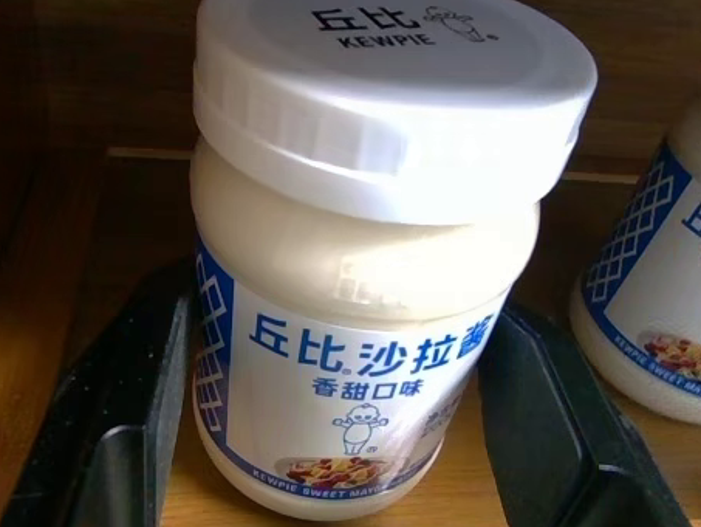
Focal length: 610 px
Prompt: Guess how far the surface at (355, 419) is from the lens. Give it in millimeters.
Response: 91

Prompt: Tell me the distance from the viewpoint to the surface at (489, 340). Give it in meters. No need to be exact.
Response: 0.10

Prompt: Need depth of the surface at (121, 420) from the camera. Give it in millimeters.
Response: 66

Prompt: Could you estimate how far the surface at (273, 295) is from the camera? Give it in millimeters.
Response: 76

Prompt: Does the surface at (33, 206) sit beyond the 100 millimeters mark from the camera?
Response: yes

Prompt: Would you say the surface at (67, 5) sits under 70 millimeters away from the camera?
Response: no

